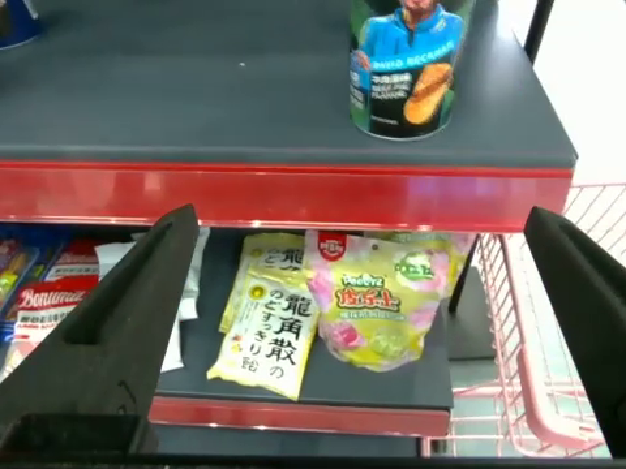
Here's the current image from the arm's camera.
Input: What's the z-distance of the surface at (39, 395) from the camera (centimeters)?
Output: The depth is 7cm.
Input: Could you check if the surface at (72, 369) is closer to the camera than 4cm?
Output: no
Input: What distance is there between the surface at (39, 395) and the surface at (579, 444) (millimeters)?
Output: I get 395mm.
